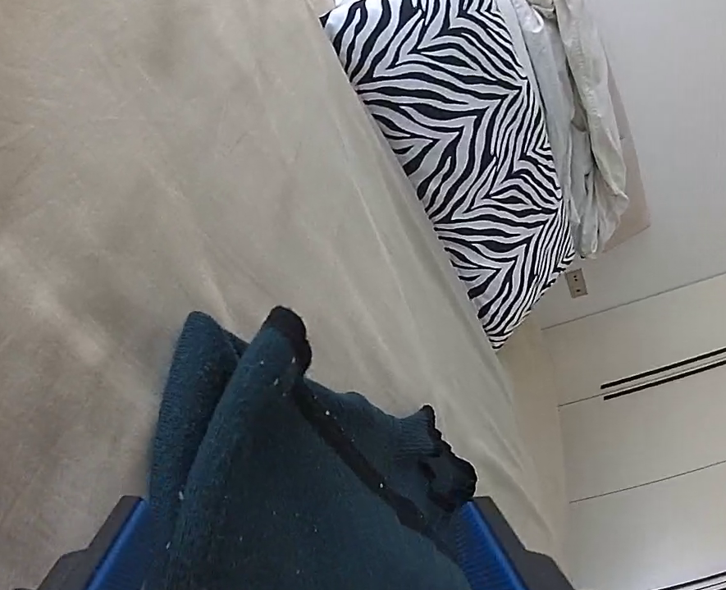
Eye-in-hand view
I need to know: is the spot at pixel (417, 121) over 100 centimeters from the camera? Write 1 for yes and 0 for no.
0
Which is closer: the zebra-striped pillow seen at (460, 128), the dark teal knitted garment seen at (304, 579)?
The dark teal knitted garment.
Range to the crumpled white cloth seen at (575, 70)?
29.7 inches.
